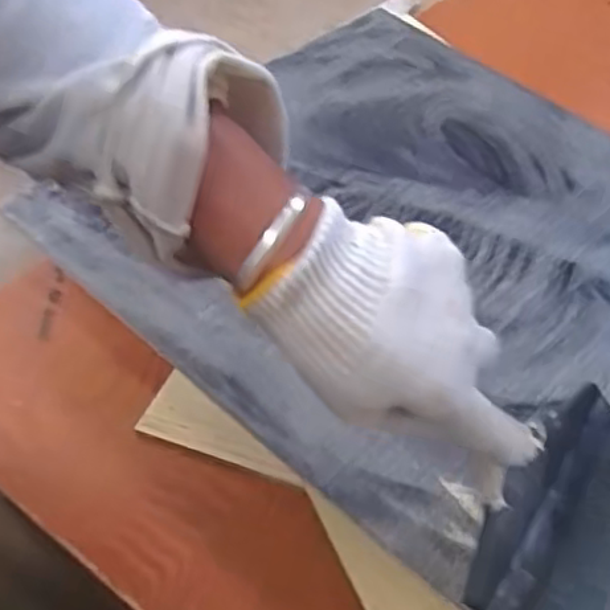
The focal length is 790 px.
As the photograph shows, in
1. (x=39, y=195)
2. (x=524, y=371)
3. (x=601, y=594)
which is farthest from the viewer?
(x=39, y=195)

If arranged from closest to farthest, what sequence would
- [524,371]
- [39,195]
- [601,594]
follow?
[601,594]
[524,371]
[39,195]

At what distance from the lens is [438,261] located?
0.387 meters

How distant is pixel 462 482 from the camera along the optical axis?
1.625 feet

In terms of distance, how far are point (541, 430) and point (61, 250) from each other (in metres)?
0.387

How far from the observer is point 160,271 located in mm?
617

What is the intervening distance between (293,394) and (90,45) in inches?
10.31

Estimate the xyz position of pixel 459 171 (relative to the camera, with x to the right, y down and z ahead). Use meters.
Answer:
(0.136, -0.117, 0.675)

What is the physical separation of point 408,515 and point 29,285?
0.370 meters

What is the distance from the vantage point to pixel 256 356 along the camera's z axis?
563 millimetres

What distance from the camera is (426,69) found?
0.782m

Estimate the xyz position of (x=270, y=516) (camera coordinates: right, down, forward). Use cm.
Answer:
(-2.2, 14.7, 55.3)

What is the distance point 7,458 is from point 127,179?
30.1 centimetres

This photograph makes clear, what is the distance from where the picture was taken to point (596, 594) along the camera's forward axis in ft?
1.435

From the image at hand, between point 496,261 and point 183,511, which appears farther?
point 496,261

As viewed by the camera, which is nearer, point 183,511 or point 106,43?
point 106,43

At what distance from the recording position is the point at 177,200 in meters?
0.357

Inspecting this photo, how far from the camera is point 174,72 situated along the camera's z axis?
35.2cm

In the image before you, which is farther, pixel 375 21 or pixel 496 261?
pixel 375 21

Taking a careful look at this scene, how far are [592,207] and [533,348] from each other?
165 mm

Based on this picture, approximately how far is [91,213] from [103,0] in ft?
1.011

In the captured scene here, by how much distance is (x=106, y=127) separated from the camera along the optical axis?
35.2 cm

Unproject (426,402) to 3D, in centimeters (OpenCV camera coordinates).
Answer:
(6.0, 4.8, 38.1)
